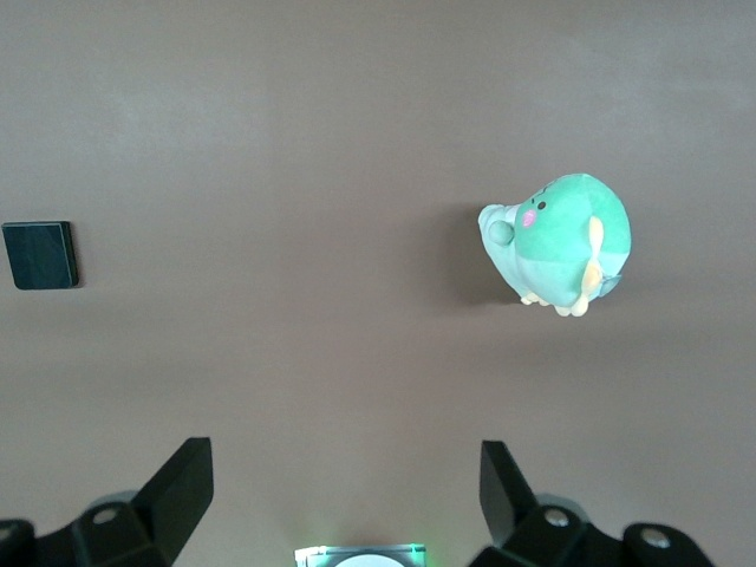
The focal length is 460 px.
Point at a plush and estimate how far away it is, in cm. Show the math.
Position in the image: (558, 247)
Edge pixels: (540, 190), (586, 310)
Size in the image = √((586 - 540)² + (310 - 190)²) = 129 px
Physical size ≈ 12.1 cm
Depth = focal length × physical size / size in the image = 460 × 12.1 / 129 = 43.1 cm
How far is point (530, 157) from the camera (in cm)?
55.9
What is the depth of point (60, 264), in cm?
56.6
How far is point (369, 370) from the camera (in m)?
0.62
